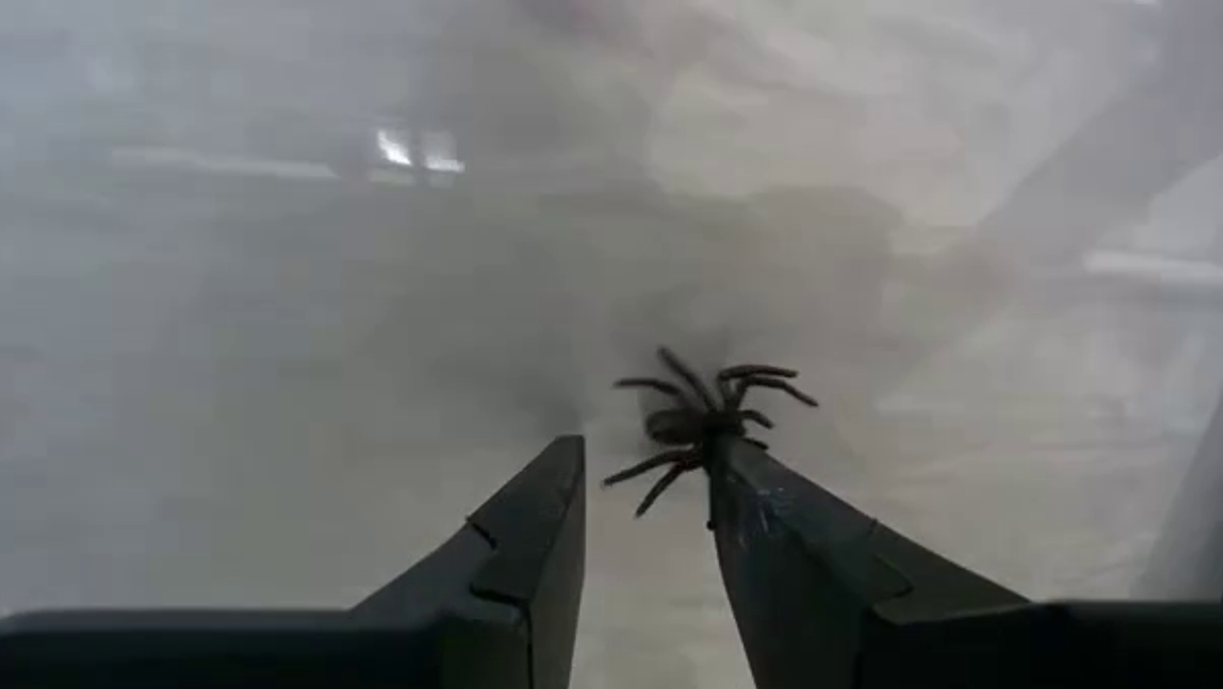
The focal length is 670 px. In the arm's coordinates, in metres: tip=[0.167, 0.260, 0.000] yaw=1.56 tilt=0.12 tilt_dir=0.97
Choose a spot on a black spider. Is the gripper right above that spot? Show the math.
Black spider: pixel (697, 423)
Where the gripper would land: (660, 463)
Gap right in the picture ≈ 0.006 m
Gap up in the picture ≈ 0.007 m
Picture right, in the arm's axes = (cos(yaw), sin(yaw)) = (cos(1.56), sin(1.56)) = (0.011, 1.000)
Picture up, in the arm's axes = (-sin(yaw), cos(yaw)) = (-1.000, 0.011)
Move = gap right · picture right + gap up · picture up = 0.006 · (0.011, 1.000) + 0.007 · (-1.000, 0.011) = (-0.007, 0.006) m
Goal = tip + move = (0.167, 0.260) + (-0.007, 0.006) = (0.160, 0.266) m
Distance to move = √((-0.007)² + 0.006²) = 0.009 m
Lined up (within 0.02 m)? 0.009 < 0.02, so yes
